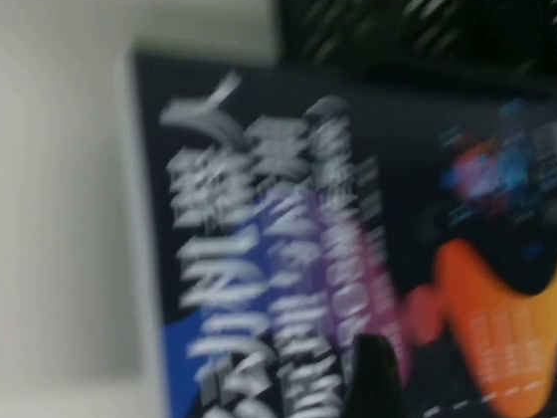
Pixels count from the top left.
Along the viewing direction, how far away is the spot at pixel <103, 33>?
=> 33.0 centimeters
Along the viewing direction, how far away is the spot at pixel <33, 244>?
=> 28.2 centimeters
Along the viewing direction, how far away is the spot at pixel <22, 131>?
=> 29.4 centimeters
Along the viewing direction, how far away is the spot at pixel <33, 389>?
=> 26.5 centimeters
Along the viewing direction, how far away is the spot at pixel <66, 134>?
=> 30.4 centimeters
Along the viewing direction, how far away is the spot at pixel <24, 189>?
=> 28.7 centimeters
